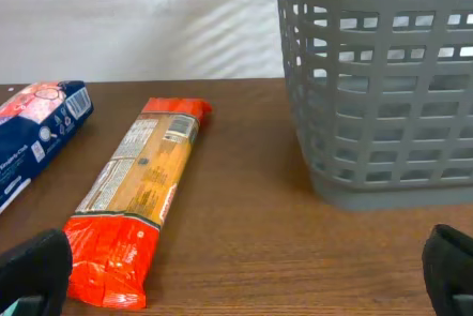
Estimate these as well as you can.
How far must I push the gripper forward so the fingertips line up with the basket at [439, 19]?
=> 15.0 cm or so.
Please say if the basket is on the left or right of the tool.
=> That's right.
In the wrist cam, what up/down offset separates the end effector's pointing axis from the basket?
=> Go 3.6 cm up.
